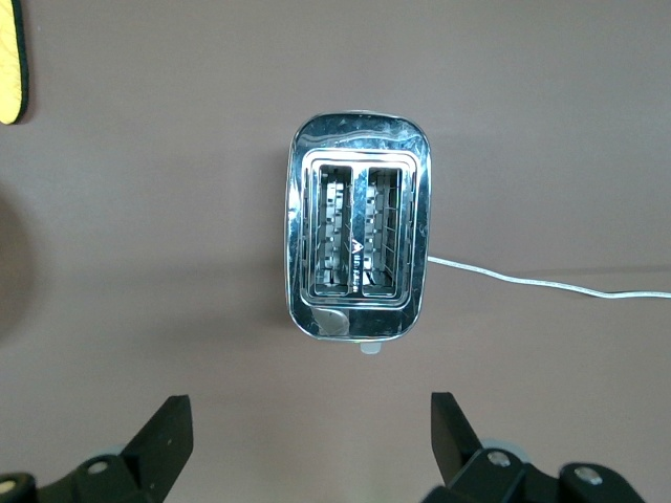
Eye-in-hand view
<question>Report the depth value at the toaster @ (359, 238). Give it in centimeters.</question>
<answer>Estimated at 44.2 centimeters.</answer>
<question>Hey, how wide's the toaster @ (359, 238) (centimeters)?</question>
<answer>That'd be about 15.3 centimeters.</answer>
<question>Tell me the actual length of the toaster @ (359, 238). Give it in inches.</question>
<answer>Maybe 9.7 inches.</answer>
